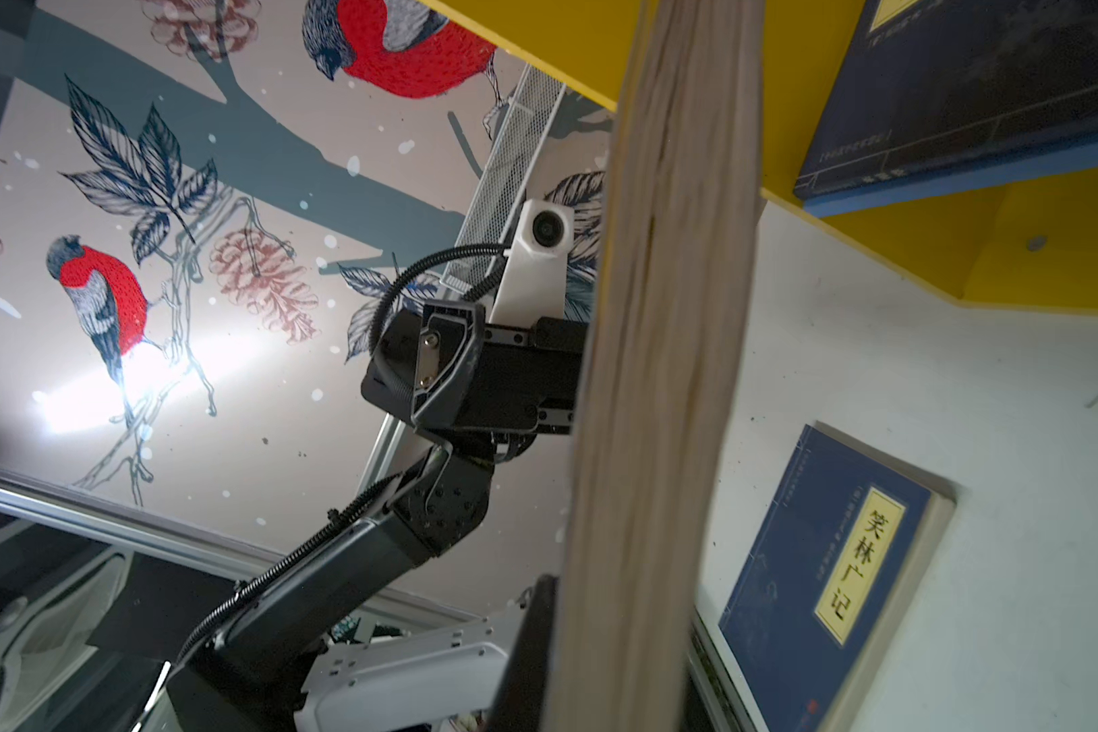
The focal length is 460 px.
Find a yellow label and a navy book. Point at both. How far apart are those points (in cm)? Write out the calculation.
Yellow label: pixel (879, 517), depth: about 29.7 cm
Navy book: pixel (843, 534), depth: about 31.9 cm
Difference in the image plane: about 2.2 cm
Depth difference = 31.9 - 29.7 = 2.2 cm
Straight-line distance = sqrt(difference in the image plane^2 + depth difference^2) = sqrt(2.2^2 + 2.2^2) = 3.1 cm
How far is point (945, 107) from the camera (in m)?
0.19
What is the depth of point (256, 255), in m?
0.63
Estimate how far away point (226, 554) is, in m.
0.66
